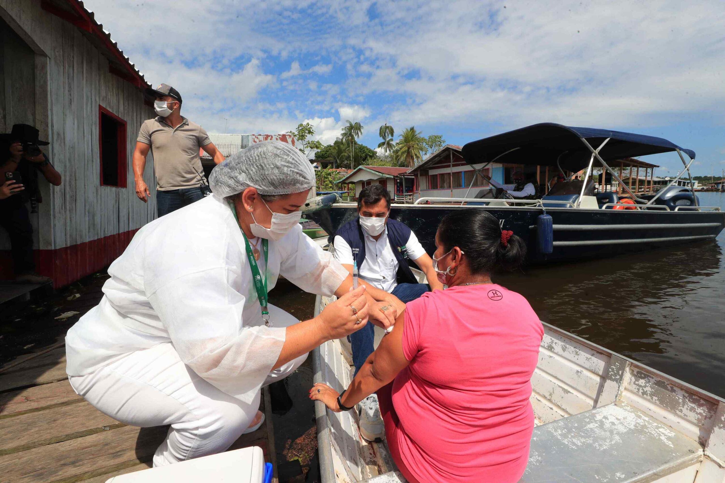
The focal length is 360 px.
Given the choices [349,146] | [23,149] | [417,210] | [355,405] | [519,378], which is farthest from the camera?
[349,146]

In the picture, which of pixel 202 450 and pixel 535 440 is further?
pixel 535 440

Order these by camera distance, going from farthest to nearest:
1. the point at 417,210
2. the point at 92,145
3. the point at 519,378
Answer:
1. the point at 417,210
2. the point at 92,145
3. the point at 519,378

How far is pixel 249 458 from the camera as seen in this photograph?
46.8 inches

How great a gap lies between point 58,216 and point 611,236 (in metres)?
10.5

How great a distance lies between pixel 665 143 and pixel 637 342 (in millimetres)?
6255

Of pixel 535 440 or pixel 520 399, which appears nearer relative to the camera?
pixel 520 399

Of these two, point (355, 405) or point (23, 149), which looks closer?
point (355, 405)

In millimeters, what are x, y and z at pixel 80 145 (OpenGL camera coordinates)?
(-3789, 1288, -4848)

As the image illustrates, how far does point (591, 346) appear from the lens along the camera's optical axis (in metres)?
2.44

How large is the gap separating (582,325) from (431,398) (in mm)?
4988

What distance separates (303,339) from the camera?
140 cm

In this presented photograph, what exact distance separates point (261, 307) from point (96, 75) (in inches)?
226

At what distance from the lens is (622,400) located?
2180mm

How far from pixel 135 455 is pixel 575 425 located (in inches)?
85.9

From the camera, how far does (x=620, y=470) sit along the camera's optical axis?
1.57 m

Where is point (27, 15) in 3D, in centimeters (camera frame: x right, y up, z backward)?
(-349, 235, -376)

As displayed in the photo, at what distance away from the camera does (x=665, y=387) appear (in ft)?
6.47

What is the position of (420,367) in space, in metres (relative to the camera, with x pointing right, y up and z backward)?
(0.22, -0.48, -1.37)

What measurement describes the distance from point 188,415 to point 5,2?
4.36 m

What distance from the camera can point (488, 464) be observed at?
130cm

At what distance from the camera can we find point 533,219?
7.27 meters

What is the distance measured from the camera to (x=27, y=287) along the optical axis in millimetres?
3701
